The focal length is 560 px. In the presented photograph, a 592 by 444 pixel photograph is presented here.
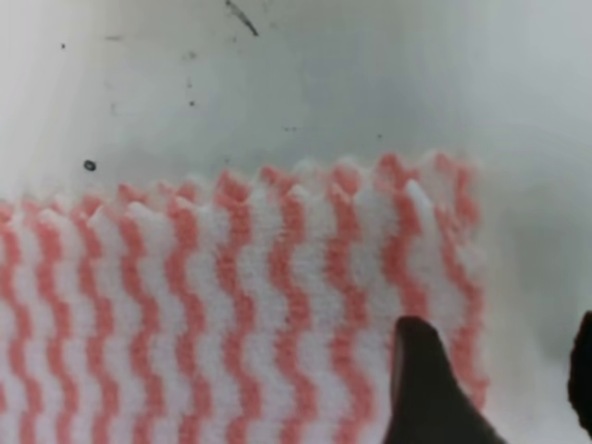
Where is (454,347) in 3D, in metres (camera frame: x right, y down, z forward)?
(0.039, 0.025, 0.129)

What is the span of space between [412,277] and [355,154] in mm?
32

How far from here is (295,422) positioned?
0.14 m

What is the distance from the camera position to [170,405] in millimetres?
154

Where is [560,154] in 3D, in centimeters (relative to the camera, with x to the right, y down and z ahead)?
(5.9, -1.8, 12.2)

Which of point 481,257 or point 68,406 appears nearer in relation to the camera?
point 481,257

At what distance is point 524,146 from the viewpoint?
124 millimetres

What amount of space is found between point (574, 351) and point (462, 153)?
50 millimetres

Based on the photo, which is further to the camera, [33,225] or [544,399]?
[33,225]

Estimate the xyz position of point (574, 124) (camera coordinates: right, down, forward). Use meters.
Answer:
(0.062, -0.024, 0.121)

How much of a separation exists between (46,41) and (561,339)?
0.15m

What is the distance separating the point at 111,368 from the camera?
0.16 metres

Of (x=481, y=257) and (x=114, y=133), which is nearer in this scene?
(x=481, y=257)

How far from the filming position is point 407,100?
5.16 inches

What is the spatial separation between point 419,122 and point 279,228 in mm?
42

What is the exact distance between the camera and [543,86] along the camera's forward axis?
12.2 centimetres

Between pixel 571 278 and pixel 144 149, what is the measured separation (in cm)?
11.0

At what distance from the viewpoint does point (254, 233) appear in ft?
0.47

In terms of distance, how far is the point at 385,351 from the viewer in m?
0.14

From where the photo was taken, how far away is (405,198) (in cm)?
12.9

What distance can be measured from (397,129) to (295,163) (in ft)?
0.09
